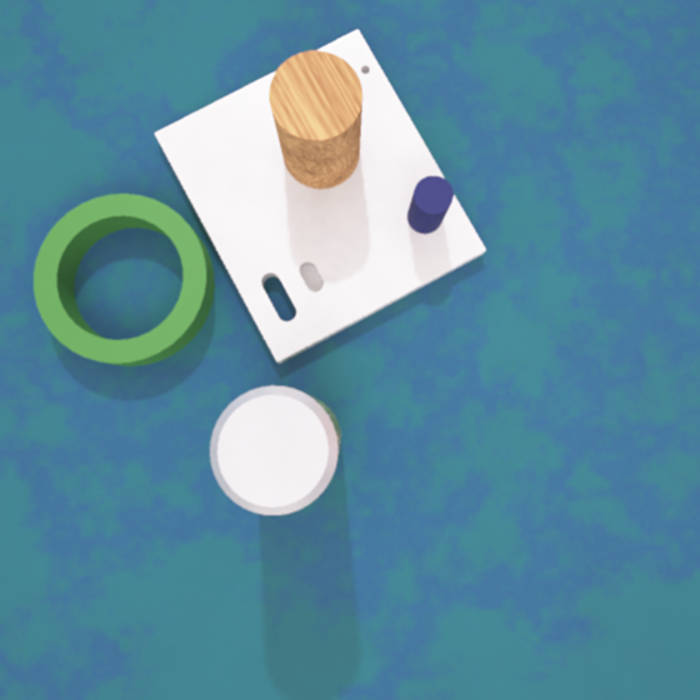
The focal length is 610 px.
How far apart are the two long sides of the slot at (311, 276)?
11 mm
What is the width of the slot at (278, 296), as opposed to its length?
12 mm
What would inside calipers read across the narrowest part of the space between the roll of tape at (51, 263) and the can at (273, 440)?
65 mm
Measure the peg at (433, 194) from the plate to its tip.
39 mm
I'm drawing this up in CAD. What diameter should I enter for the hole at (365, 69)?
6 mm
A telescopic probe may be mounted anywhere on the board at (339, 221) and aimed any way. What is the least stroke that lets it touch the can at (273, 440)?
21 mm
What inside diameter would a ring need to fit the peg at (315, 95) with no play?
49 mm
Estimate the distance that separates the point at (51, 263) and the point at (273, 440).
210 mm
